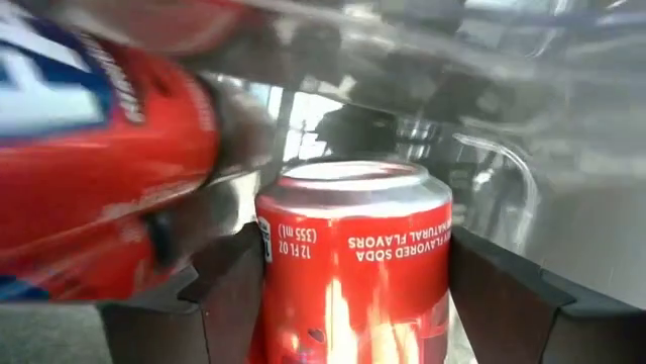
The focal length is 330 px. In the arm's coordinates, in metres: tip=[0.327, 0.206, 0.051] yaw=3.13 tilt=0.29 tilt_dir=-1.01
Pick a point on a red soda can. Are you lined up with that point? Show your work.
Red soda can: pixel (352, 252)
Spot straight below the gripper: (356, 242)
Error right in the picture: about 0.002 m
Error up in the picture: about 0.007 m (measured parallel to the ground, though from here the point appears below the landing spot)
Picture right, in the arm's axes = (cos(yaw), sin(yaw)) = (cos(3.13), sin(3.13)) = (-1.000, 0.012)
Picture up, in the arm's axes = (-sin(yaw), cos(yaw)) = (-0.012, -1.000)
Move = error right * picture right + error up * picture up = 0.002 * (-1.000, 0.012) + 0.007 * (-0.012, -1.000) = (-0.002, -0.007) m
Target = tip + move = (0.327, 0.206) + (-0.002, -0.007) = (0.325, 0.199) m
Distance to move = sqrt((-0.002)^2 + (-0.007)^2) = 0.007 m
Lined up (within 0.02 m)? 0.007 < 0.02, so yes
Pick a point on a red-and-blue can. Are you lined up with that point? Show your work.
Red-and-blue can: pixel (91, 152)
Spot straight below the gripper: (356, 242)
Error right in the picture: about -0.063 m
Error up in the picture: about 0.030 m
Picture right, in the arm's axes = (cos(yaw), sin(yaw)) = (cos(3.13), sin(3.13)) = (-1.000, 0.012)
Picture up, in the arm's axes = (-sin(yaw), cos(yaw)) = (-0.012, -1.000)
Move = error right * picture right + error up * picture up = -0.063 * (-1.000, 0.012) + 0.030 * (-0.012, -1.000) = (0.063, -0.031) m
Target = tip + move = (0.327, 0.206) + (0.063, -0.031) = (0.390, 0.175) m
Distance to move = sqrt(0.063^2 + (-0.031)^2) = 0.070 m
Lined up (within 0.02 m)? 0.070 >= 0.02, so no
